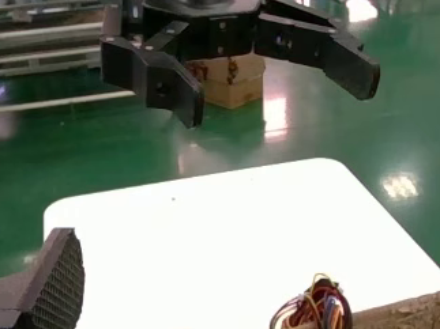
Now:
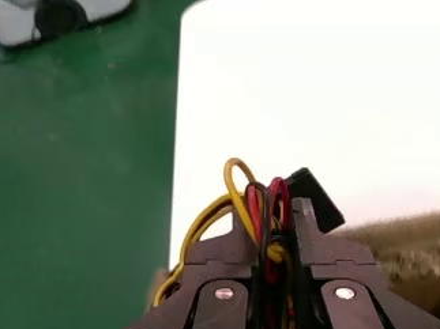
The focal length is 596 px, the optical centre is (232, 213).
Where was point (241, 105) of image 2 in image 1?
[99, 284]
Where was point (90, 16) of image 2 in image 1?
out of view
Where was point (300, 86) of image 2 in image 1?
[145, 270]
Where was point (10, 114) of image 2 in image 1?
out of view
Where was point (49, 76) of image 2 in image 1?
out of view
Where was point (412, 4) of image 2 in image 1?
[226, 210]
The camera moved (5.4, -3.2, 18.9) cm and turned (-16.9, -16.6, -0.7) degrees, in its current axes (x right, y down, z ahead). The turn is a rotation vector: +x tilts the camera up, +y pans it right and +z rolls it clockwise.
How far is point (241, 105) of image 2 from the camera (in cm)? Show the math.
Match in image 1: (99, 284)
Lens distortion: small
Without the rotation = (99, 284) rotated by (16.9, 16.6, 0.7) degrees = (275, 105)
Shift in x = 275 - 241 = 34 px
Pixels from centre = 275 - 232 = 43 px
Depth = (focal length × move right - pixels from centre × move ahead) / shift = (596 × 5.4 - 43 × 18.9) / 34 = (3218.4 - 812.7) / 34 = 2405.7 / 34 = 70.8 cm
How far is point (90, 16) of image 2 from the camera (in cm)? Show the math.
Match in image 1: out of view, so can't triangulate
Depth by eye ≈ 245.1 cm
